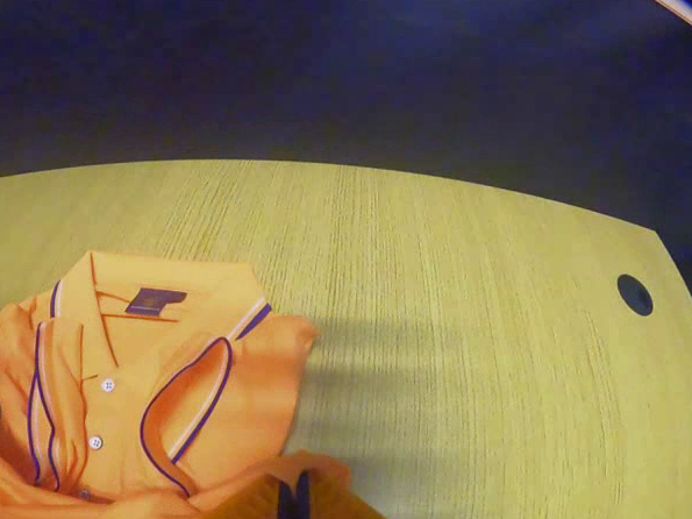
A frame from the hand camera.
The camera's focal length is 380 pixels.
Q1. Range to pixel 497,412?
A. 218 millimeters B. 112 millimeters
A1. A

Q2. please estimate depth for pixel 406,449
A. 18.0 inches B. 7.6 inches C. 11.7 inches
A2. B

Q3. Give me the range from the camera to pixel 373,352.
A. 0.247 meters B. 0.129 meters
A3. A

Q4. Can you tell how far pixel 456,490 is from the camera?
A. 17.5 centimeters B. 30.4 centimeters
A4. A

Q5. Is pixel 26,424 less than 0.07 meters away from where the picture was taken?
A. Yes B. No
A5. B

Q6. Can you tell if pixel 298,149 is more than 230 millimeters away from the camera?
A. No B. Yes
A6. B

